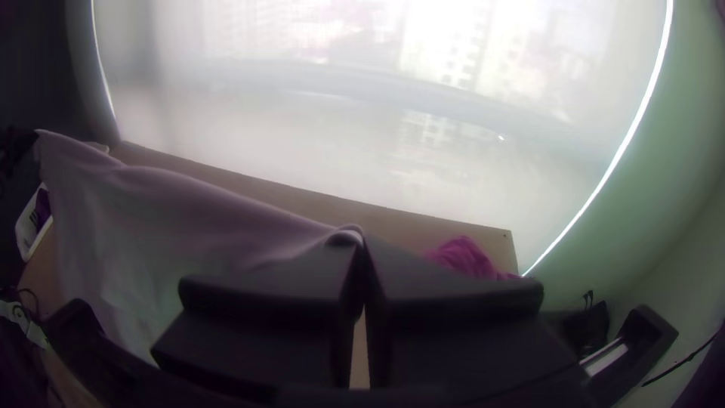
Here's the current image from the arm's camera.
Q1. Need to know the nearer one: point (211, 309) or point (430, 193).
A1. I'd say point (211, 309).

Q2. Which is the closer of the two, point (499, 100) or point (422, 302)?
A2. Point (422, 302) is closer.

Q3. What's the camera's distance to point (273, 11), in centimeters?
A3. About 46.1 cm from the camera.

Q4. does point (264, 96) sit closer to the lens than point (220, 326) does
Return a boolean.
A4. False

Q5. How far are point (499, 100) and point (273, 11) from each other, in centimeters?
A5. roughly 52.7 cm

